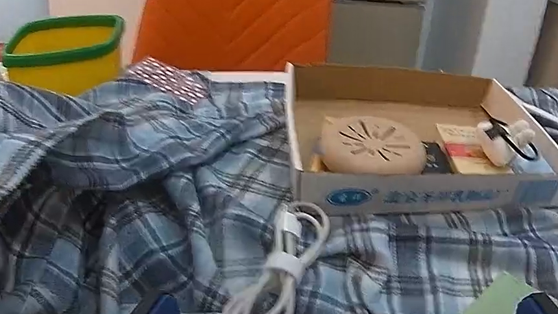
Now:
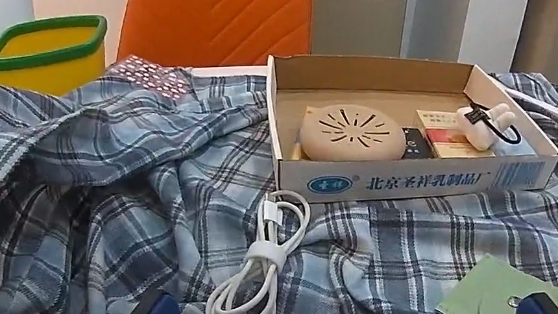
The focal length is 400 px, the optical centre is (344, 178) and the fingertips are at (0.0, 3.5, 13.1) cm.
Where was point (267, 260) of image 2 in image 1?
[284, 272]
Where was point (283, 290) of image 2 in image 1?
[300, 303]
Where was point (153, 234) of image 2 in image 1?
[168, 241]
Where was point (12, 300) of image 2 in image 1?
[23, 304]
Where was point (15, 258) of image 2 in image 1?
[27, 261]
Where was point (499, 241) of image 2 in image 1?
[516, 259]
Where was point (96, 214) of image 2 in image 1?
[110, 218]
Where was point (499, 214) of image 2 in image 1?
[515, 231]
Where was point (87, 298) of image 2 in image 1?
[99, 304]
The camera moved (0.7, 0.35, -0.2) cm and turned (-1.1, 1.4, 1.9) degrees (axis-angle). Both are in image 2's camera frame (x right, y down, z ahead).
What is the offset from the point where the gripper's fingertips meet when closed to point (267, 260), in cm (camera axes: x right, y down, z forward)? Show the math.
In image 1: (284, 272)
Lens distortion: too large to triangulate
Estimated depth ~ 21.8 cm
Right of the camera ~ -4.3 cm
Down from the camera ~ 4.6 cm
Offset = (right, down, depth) - fingertips = (-4.3, 4.6, 21.8) - (0.0, 3.5, 13.1) = (-4.3, 1.1, 8.7) cm
Would closing now pinch that exact spot? no
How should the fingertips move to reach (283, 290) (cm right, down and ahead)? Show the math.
In image 1: (300, 303)
Lens distortion: too large to triangulate
Estimated depth ~ 21.8 cm
Right of the camera ~ -3.5 cm
Down from the camera ~ 6.3 cm
Offset = (right, down, depth) - fingertips = (-3.5, 6.3, 21.8) - (0.0, 3.5, 13.1) = (-3.5, 2.8, 8.7) cm
Would closing now pinch that exact spot? no
